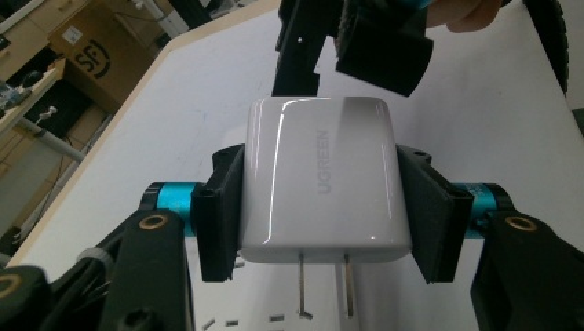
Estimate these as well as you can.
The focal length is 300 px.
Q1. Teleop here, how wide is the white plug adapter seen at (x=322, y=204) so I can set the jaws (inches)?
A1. 1.6

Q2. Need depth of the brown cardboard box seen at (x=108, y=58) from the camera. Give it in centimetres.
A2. 223.6

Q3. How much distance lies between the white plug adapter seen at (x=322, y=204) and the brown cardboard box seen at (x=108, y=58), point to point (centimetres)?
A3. 269.9

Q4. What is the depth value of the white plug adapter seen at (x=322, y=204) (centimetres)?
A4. 7.5

